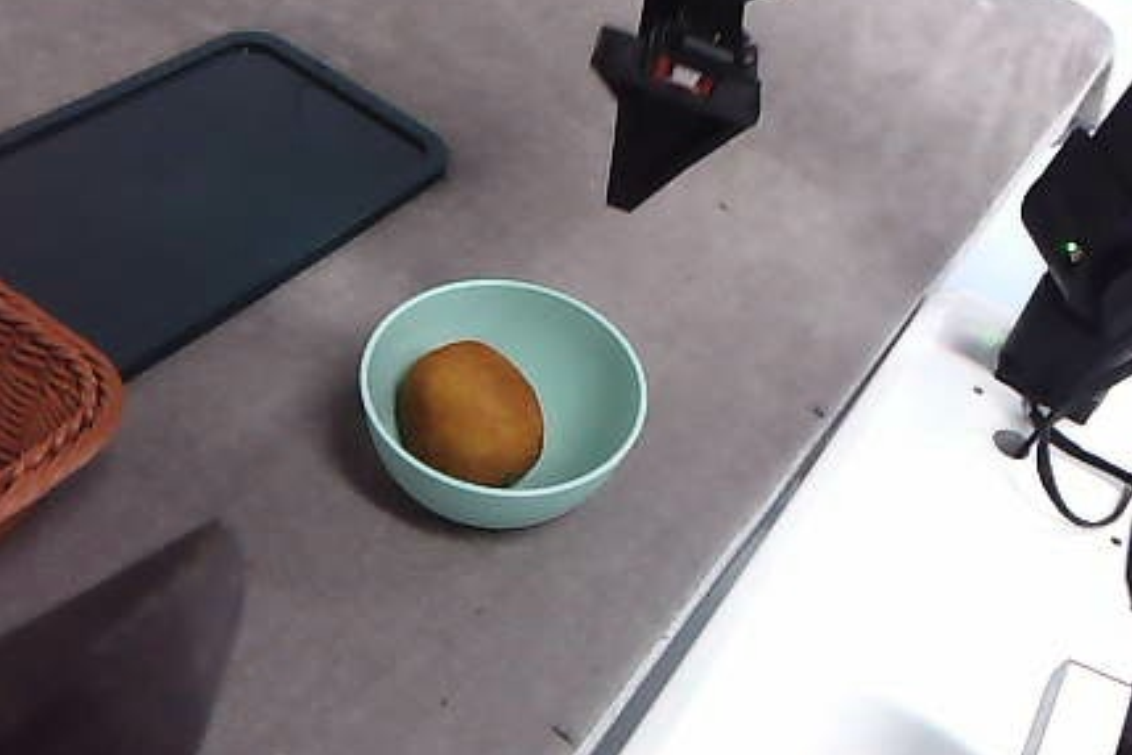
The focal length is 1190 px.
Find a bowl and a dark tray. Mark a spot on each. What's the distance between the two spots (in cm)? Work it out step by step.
Bowl: pixel (584, 370), depth ~ 54.8 cm
Dark tray: pixel (146, 207), depth ~ 59.8 cm
Gap across the image ~ 23.5 cm
Depth gap = 59.8 - 54.8 = 5.0 cm
Distance = sqrt(gap across the image**2 + depth gap**2) = sqrt(23.5**2 + 5.0**2) = 24.0 cm
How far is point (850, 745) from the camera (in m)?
0.480
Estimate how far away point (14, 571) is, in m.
0.446
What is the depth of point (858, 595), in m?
0.534
